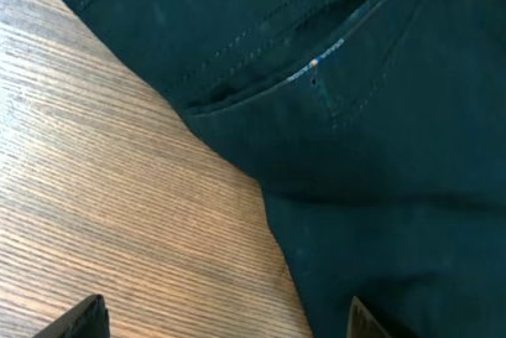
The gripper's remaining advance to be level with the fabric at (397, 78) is 0.09 meters.
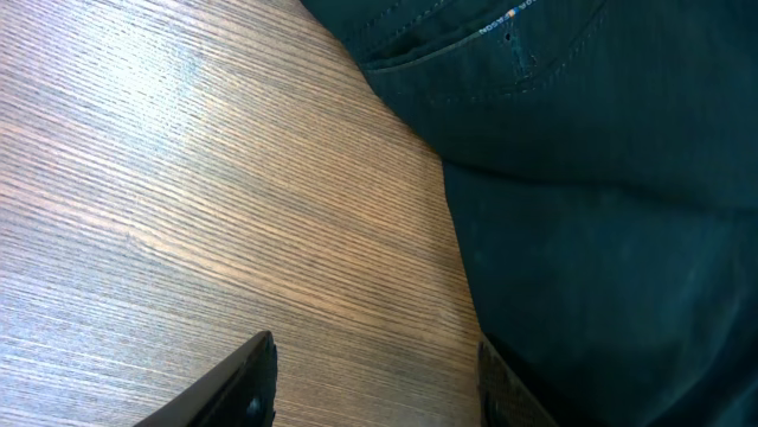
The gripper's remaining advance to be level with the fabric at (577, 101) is 0.08 meters.
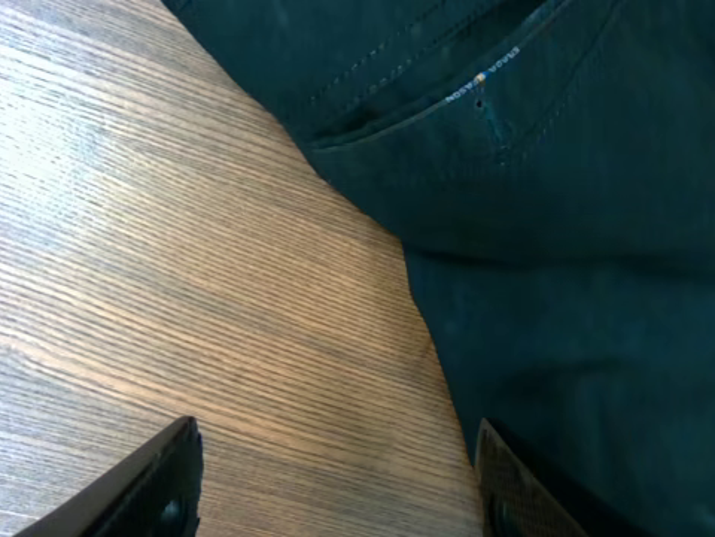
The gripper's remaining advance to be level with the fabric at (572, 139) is 0.08 meters.
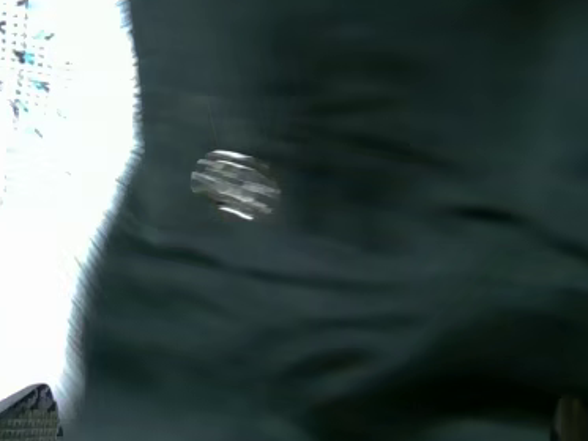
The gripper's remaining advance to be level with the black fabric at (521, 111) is 0.07 meters.
